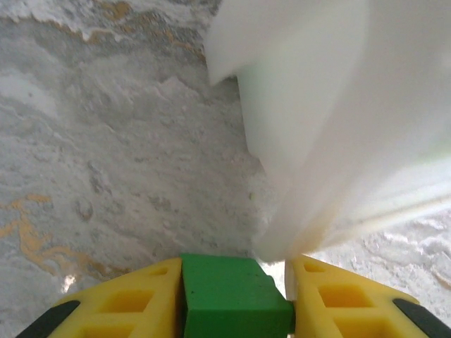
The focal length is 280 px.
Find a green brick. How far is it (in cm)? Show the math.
Pixel: (232, 299)
Edges: (184, 295), (282, 295)
Span in the image = 282 - 184 = 98 px
Actual span ~ 2.8 cm
Depth = focal length * actual span / span in the image = 280 * 2.8 / 98 = 8.0 cm
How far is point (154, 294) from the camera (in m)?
0.066
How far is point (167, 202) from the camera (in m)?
0.094
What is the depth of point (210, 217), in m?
0.098
